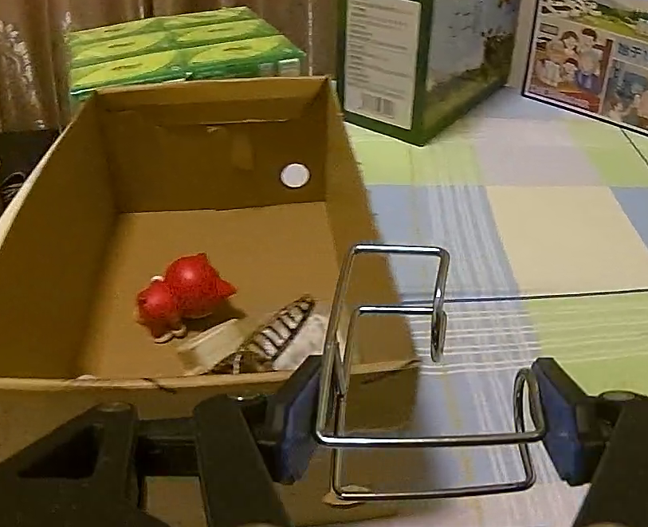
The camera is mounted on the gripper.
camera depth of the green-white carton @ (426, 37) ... 0.58 m.
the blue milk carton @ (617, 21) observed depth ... 0.65 m.
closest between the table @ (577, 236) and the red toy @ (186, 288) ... The red toy.
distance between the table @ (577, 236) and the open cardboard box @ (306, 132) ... 0.27 m.
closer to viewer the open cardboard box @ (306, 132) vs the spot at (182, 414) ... The spot at (182, 414).
